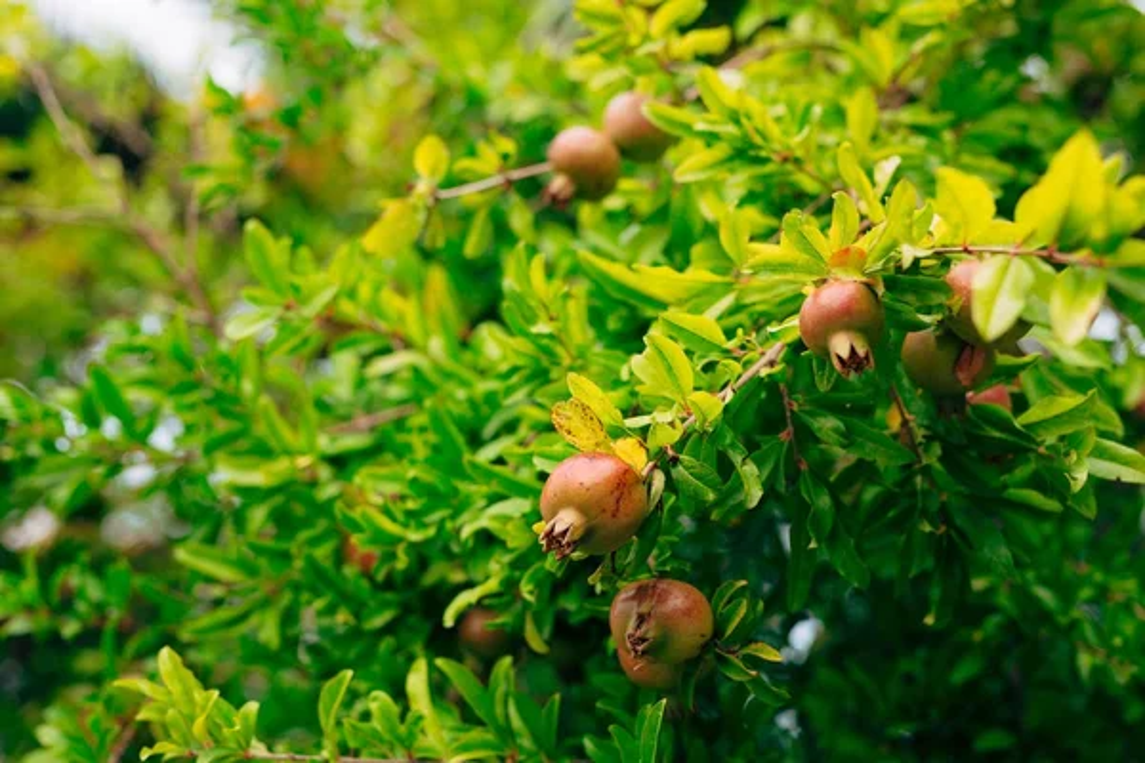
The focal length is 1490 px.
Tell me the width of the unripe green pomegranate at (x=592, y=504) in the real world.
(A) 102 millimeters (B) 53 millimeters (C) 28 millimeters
(B)

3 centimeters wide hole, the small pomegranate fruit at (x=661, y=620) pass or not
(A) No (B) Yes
(A)

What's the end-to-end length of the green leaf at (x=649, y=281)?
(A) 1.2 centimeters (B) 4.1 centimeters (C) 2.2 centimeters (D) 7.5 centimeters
(D)

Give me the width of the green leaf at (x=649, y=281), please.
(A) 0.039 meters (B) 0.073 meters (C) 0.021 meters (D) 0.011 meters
(C)

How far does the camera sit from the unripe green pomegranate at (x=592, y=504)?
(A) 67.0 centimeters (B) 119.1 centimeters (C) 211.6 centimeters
(A)

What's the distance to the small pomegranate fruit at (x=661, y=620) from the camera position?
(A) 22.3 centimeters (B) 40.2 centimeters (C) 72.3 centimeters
(C)

